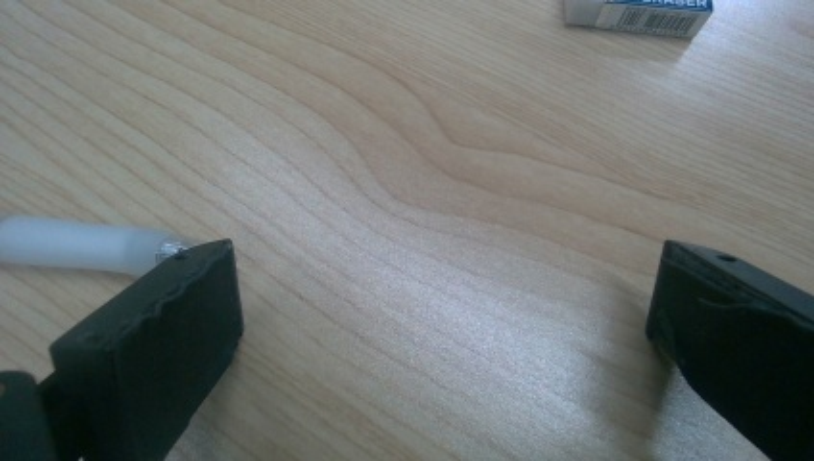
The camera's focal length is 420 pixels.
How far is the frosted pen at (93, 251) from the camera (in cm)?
10.0
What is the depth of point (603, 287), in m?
0.101
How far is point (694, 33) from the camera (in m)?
0.138
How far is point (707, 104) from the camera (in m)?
0.127
